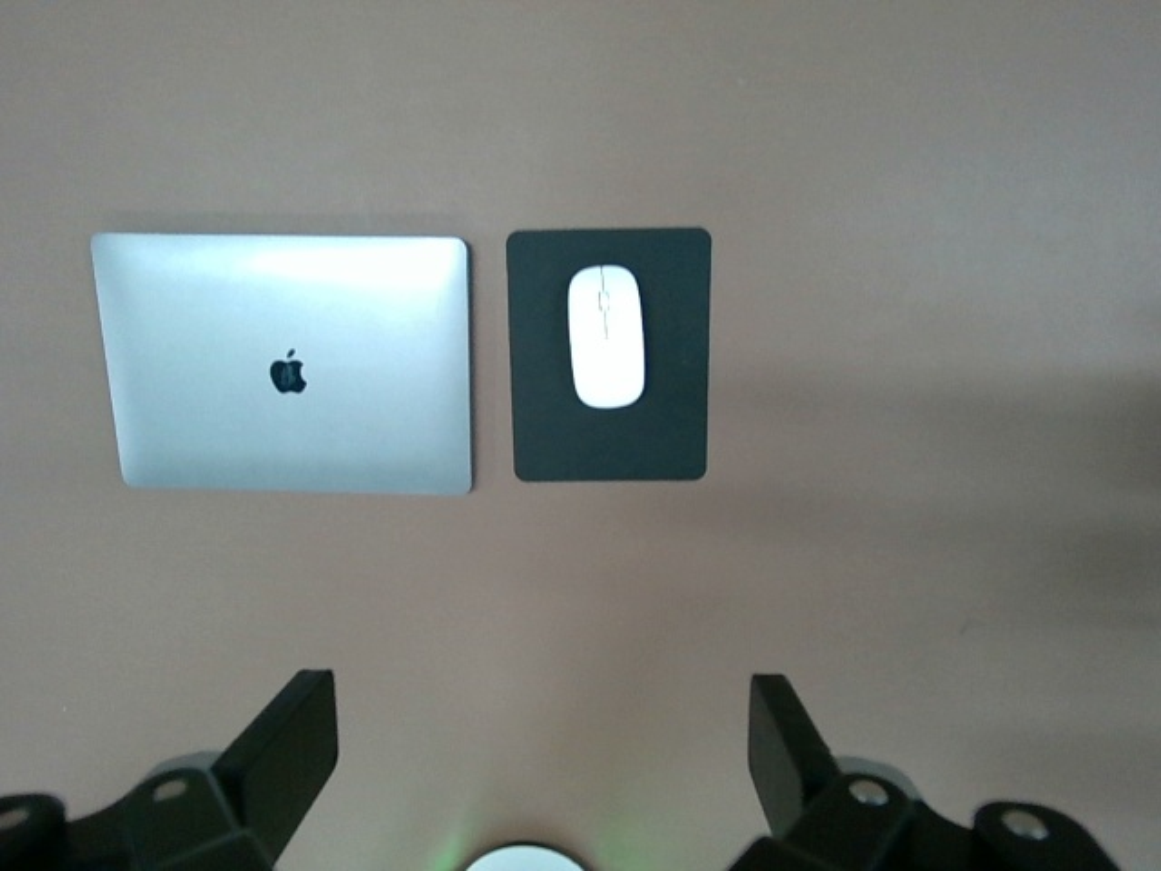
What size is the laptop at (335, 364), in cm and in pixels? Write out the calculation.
Actual span ≈ 30.2 cm
Endpoints: (107, 361), (468, 366)
Span in the image = sqrt((468 - 107)^2 + (366 - 361)^2) = 361 px
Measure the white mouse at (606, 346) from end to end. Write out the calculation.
Actual span ≈ 11.1 cm
Endpoints: (601, 265), (611, 406)
Span in the image = sqrt((611 - 601)^2 + (406 - 265)^2) = 141 px
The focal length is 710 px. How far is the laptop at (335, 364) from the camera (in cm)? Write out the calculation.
Depth = focal length * actual span / span in the image = 710 * 30.2 / 361 = 59.4 cm
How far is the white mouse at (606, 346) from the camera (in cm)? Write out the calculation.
Depth = focal length * actual span / span in the image = 710 * 11.1 / 141 = 55.9 cm
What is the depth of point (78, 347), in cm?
58.1
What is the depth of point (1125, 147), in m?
0.544
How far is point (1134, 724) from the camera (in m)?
0.654
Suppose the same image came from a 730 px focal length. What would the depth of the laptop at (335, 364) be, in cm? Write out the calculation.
Depth = focal length * actual span / span in the image = 730 * 30.2 / 361 = 61.1 cm
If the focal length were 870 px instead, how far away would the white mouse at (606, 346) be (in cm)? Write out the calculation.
Depth = focal length * actual span / span in the image = 870 * 11.1 / 141 = 68.5 cm
